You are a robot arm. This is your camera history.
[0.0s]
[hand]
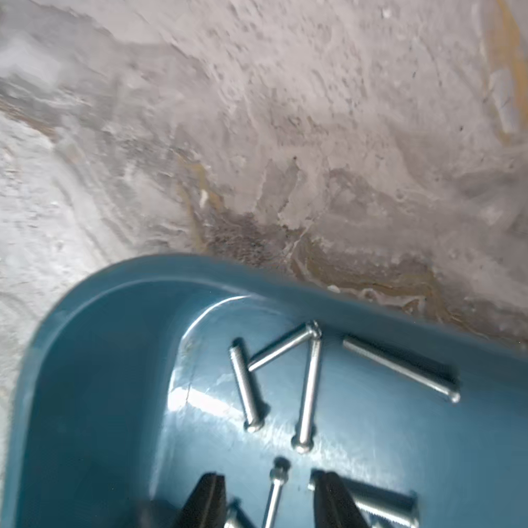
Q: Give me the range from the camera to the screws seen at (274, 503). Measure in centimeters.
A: about 15.1 centimeters
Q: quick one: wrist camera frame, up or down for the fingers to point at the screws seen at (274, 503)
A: down
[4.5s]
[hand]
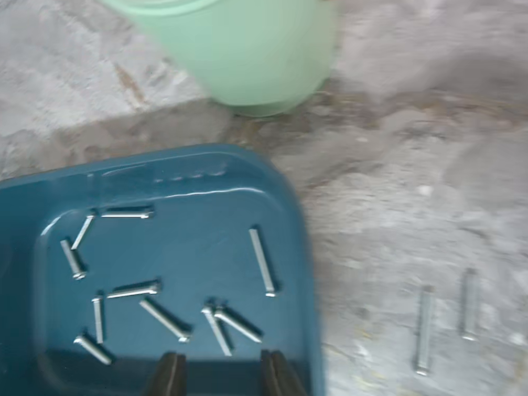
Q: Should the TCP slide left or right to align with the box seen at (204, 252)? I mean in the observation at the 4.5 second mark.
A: left
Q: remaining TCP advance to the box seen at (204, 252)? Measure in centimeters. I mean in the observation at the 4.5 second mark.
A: about 14.1 centimeters
